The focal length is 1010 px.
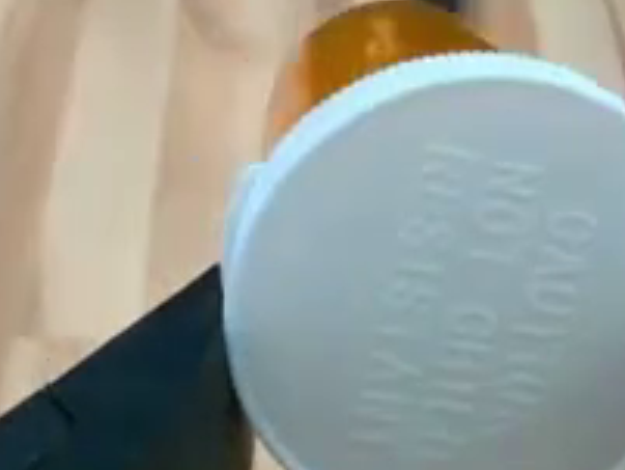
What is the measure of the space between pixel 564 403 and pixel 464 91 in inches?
1.20

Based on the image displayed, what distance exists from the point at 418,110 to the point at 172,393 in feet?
0.10

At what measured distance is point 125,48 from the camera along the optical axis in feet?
1.57

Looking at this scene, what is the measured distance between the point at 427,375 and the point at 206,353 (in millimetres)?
20

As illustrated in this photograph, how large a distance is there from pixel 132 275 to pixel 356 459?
0.32 m

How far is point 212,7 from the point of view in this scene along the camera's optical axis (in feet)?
1.62

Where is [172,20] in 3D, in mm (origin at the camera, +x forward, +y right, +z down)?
(490, -68, -106)

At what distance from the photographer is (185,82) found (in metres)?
0.47

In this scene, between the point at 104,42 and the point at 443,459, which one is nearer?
the point at 443,459

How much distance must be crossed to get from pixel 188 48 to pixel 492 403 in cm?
40.6

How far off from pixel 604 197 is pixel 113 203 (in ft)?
1.16

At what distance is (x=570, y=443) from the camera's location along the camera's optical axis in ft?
0.31

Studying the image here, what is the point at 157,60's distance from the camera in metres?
0.47

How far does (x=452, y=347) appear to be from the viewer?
0.301 ft

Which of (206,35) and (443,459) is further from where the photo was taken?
(206,35)

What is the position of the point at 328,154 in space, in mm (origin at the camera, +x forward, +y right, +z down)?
(87, 1, -7)

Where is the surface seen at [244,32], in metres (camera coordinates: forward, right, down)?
(0.485, -0.033, -0.099)

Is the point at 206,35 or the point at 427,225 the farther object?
the point at 206,35

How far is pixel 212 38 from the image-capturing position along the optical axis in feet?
1.58

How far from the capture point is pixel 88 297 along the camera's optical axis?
397 millimetres

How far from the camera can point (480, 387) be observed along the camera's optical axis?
93mm
